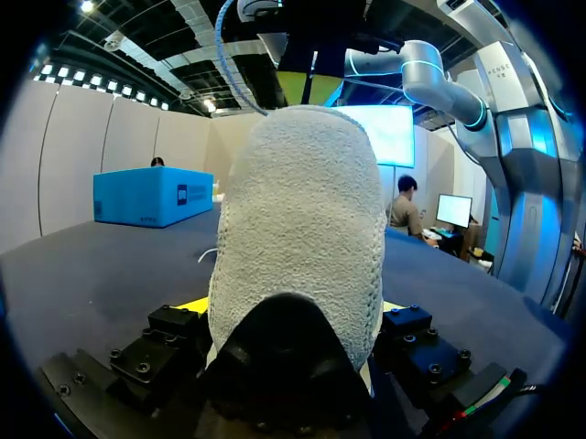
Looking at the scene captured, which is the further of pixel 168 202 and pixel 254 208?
pixel 168 202

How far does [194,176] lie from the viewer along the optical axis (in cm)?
52.9

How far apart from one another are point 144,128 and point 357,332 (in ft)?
8.56

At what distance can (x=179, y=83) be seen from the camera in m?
3.39

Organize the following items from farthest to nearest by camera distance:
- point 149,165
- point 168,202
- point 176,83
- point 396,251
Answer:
point 176,83
point 149,165
point 168,202
point 396,251

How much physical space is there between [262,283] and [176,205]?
18.86 inches

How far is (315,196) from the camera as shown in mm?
61

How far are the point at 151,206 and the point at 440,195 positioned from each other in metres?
2.94

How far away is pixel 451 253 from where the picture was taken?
1.69 m

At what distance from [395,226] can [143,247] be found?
6.257 feet

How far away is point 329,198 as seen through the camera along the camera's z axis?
61 millimetres

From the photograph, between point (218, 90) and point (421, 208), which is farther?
point (218, 90)

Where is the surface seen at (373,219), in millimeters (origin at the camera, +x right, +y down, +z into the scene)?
(28, -1, 62)

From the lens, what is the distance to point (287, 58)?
9.9 centimetres

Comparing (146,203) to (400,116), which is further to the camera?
(400,116)

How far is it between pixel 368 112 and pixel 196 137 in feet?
7.44

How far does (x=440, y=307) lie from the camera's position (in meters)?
0.14

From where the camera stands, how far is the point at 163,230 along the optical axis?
355 mm

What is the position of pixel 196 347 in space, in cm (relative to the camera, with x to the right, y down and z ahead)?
(-3.7, 4.8, 5.8)

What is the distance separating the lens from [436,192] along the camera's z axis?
2.13m

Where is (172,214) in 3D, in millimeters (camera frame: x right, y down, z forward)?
(-294, -24, 416)

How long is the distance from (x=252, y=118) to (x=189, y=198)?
7.495 feet

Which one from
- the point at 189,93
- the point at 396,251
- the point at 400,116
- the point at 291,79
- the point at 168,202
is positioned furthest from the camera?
the point at 189,93
